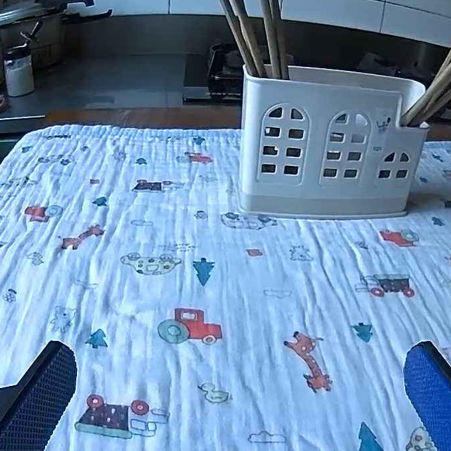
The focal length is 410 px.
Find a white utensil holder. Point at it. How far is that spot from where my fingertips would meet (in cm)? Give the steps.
Where the fingertips would meet: at (240, 337), depth ~ 13.1 cm
White utensil holder: at (326, 147), depth ~ 38.0 cm
Ahead = object depth - fingertip depth = 38.0 - 13.1 = 24.9 cm
Right of the fingertips ~ 8.2 cm
Down from the fingertips ~ -11.4 cm
Straight-line distance = sqrt(ahead**2 + right**2 + down**2) = sqrt(24.9**2 + 8.2**2 + (-11.4)**2) = 28.6 cm
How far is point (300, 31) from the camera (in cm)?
110.7
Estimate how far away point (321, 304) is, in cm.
31.9
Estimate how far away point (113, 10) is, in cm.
103.4
